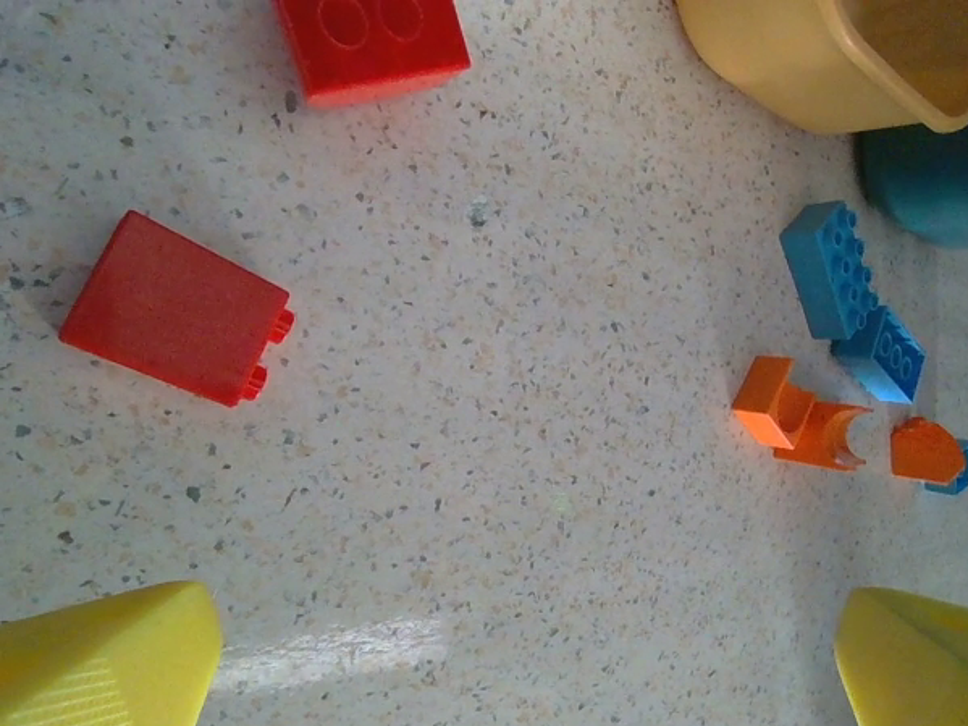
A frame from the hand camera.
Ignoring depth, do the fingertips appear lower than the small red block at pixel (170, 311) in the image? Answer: yes
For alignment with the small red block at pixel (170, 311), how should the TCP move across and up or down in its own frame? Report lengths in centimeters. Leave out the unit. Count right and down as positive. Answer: -8.0, -2.5
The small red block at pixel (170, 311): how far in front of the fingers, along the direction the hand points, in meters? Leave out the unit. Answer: 0.063
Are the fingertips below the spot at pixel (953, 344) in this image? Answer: yes
